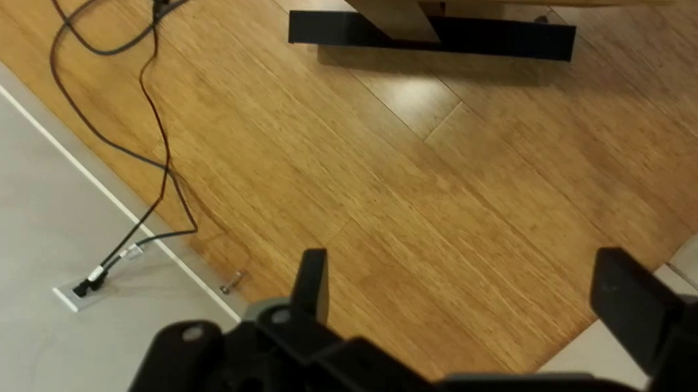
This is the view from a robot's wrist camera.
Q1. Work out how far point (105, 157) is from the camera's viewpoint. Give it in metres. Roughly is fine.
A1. 1.5 meters

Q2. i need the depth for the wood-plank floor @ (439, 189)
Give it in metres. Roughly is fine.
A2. 1.2 meters

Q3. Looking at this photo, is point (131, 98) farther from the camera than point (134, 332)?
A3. yes

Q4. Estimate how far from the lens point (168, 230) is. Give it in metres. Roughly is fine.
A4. 1.5 meters

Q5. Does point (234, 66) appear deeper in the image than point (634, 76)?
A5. yes

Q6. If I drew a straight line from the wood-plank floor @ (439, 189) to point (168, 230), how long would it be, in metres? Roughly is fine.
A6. 0.8 meters

